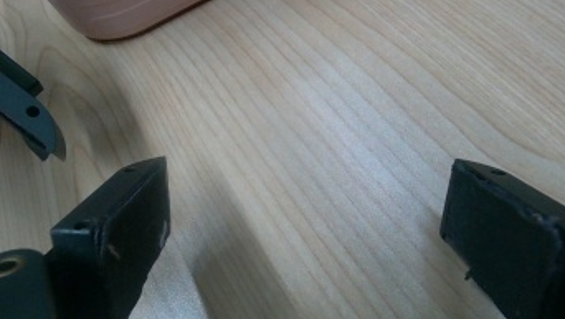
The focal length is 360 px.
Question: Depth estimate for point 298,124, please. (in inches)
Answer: Approx. 5.1 in

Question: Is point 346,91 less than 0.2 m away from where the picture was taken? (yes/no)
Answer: Yes

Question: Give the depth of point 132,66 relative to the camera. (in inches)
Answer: Approx. 6.1 in

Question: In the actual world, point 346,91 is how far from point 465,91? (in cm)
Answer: Approx. 4.1 cm

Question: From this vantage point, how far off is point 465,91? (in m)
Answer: Approx. 0.128 m

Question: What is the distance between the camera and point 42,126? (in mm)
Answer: Approx. 94 mm

